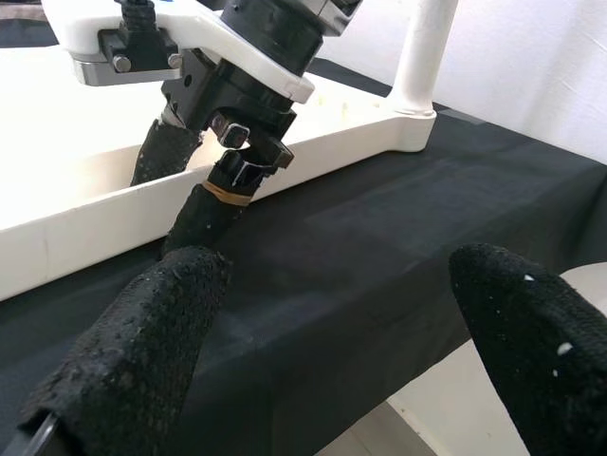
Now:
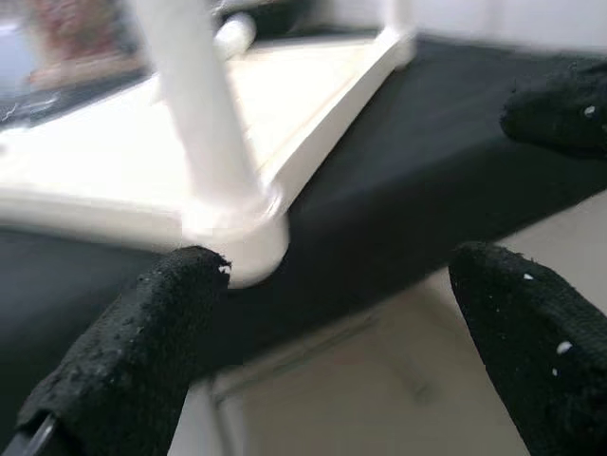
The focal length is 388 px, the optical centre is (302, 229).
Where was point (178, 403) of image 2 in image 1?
on the gripper
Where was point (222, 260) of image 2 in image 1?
on the gripper
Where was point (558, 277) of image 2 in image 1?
on the gripper
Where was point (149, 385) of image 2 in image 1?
on the gripper
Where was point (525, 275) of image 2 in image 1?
on the gripper
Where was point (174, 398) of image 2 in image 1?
on the gripper
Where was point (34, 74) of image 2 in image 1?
out of view
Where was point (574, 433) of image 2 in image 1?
on the gripper
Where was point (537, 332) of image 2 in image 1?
on the gripper
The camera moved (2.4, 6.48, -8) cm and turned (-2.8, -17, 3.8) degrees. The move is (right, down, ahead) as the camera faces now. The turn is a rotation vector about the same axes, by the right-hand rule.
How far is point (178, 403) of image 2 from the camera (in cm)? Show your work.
Match in image 1: it moves with the camera, so can't triangulate
Depth by eye ~ 7.5 cm
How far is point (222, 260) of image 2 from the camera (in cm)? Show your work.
Match in image 1: it moves with the camera, so can't triangulate
Depth by eye ~ 10.0 cm
